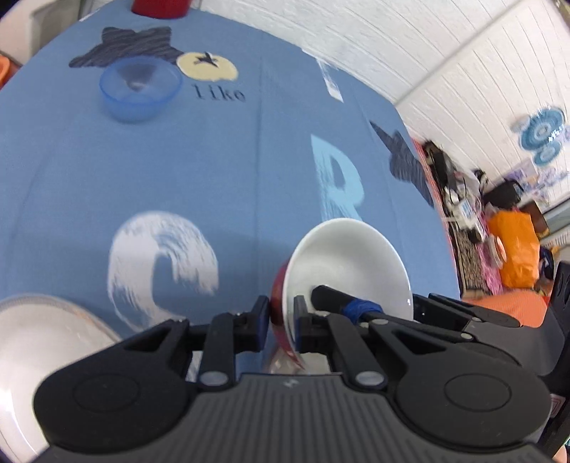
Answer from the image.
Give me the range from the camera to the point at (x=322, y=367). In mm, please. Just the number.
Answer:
145
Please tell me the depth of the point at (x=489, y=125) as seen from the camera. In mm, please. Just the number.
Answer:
785
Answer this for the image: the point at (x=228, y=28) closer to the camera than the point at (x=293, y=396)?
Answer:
Nope.
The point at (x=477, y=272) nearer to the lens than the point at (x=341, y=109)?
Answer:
Nope.
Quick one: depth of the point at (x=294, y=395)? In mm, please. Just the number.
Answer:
54
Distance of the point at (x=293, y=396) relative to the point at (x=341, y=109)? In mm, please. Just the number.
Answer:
553
